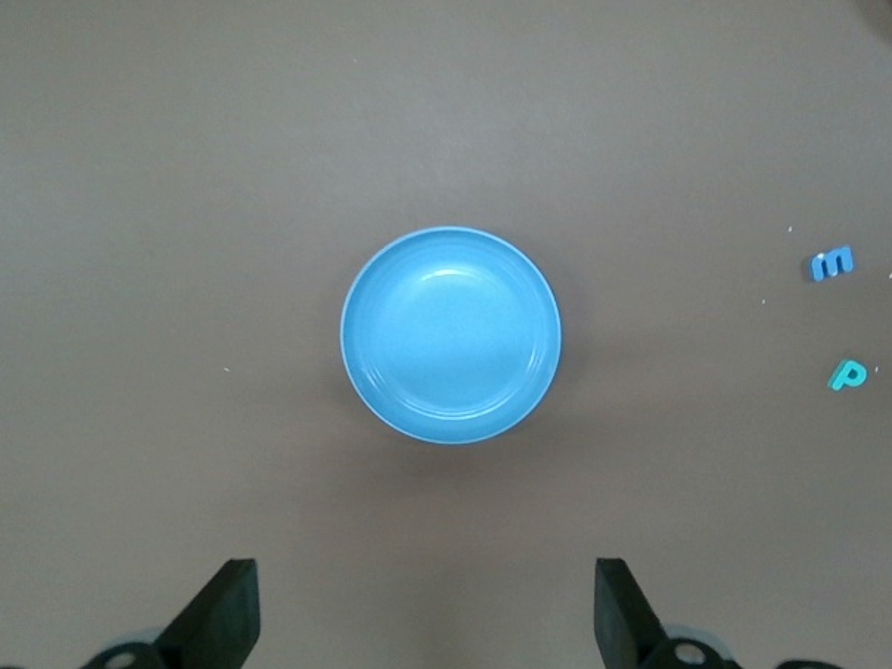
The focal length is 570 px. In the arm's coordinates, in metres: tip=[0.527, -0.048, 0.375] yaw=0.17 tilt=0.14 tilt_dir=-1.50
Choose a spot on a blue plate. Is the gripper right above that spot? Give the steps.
Blue plate: pixel (451, 326)
Going straight down, the gripper lands at: (458, 332)
Gap right in the image ~ -0.005 m
Gap up in the image ~ 0.006 m
Image right, in the arm's axes = (cos(yaw), sin(yaw)) = (cos(0.17), sin(0.17)) = (0.986, 0.169)
Image up, in the arm's axes = (-sin(yaw), cos(yaw)) = (-0.169, 0.986)
Move = gap right * image right + gap up * image up = -0.005 * (0.986, 0.169) + 0.006 * (-0.169, 0.986) = (-0.006, 0.005) m
New position = tip + move = (0.527, -0.048) + (-0.006, 0.005) = (0.521, -0.043) m
Distance to move = sqrt((-0.006)**2 + 0.005**2) = 0.008 m
Lined up (within 0.02 m)? 0.008 < 0.02, so yes
